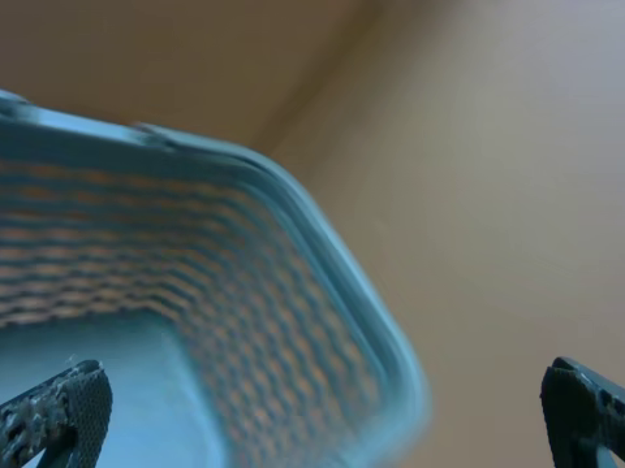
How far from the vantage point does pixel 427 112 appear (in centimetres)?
61.4

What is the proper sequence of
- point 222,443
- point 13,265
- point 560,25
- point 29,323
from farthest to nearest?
point 560,25 → point 222,443 → point 29,323 → point 13,265

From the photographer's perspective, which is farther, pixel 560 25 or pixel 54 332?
pixel 560 25

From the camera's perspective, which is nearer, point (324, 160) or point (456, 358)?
point (456, 358)

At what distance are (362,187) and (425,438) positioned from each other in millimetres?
385

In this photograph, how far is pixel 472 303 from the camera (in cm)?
55.9

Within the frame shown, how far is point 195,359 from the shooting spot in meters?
0.516

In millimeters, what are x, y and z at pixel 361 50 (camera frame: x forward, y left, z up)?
(648, -76, 284)

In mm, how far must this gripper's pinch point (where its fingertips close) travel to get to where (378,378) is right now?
303

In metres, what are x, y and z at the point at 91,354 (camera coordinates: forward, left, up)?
(0.460, 0.237, -0.129)

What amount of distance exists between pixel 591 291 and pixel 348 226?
1.158 feet

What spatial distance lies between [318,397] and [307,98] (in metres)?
0.459

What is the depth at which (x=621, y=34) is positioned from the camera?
46.7 centimetres

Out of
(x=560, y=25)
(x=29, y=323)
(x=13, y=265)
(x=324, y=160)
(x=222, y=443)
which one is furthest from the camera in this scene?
(x=324, y=160)

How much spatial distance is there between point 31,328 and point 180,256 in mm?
160

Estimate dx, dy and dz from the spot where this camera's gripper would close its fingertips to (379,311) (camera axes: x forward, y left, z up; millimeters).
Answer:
(300, -60, -39)

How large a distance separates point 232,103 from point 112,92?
0.160 meters

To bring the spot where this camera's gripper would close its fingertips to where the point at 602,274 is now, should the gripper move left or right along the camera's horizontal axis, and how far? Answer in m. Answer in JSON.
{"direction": "right", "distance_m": 0.329}

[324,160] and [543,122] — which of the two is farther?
[324,160]

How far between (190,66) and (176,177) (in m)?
0.204

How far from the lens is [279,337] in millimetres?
449

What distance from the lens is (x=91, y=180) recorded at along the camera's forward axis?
35.0 cm

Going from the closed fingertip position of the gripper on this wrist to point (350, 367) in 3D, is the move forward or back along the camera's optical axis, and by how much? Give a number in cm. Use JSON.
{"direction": "forward", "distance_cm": 30.1}

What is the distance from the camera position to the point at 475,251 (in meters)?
0.560

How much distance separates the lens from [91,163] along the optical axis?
33.7 cm

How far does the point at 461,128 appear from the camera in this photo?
0.580m

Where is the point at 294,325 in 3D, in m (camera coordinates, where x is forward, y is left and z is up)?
(0.440, 0.018, -0.095)
